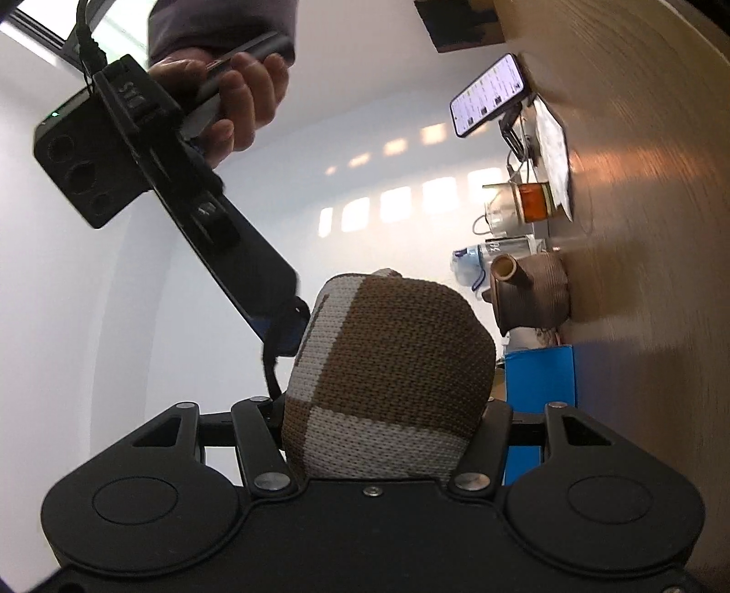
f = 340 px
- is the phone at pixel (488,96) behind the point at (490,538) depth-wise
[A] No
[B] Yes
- [B] Yes
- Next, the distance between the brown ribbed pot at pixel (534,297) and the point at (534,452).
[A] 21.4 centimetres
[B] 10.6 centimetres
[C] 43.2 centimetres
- [A] 21.4 centimetres
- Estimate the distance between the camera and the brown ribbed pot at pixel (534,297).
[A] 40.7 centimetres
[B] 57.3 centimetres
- [A] 40.7 centimetres
